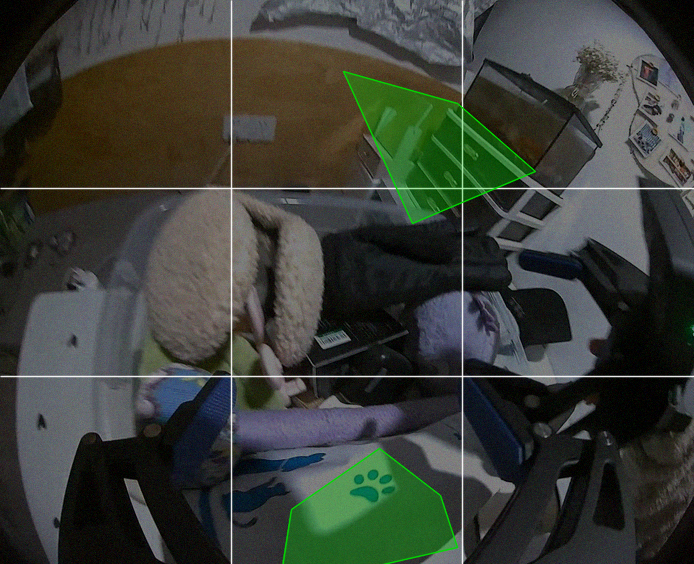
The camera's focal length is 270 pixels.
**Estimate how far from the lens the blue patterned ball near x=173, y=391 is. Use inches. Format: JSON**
{"value_in": 4.6}

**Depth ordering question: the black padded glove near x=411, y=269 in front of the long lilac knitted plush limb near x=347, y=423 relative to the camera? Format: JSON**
{"value": false}

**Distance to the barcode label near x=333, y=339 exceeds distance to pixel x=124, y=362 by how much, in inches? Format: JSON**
{"value_in": 4.0}

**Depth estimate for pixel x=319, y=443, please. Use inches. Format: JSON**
{"value_in": 6.4}

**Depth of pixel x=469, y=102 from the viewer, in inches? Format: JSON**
{"value_in": 19.2}

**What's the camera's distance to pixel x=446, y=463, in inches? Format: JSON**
{"value_in": 4.6}

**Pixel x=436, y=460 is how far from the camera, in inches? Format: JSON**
{"value_in": 4.8}

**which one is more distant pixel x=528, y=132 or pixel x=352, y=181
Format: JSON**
{"value": "pixel x=352, y=181"}

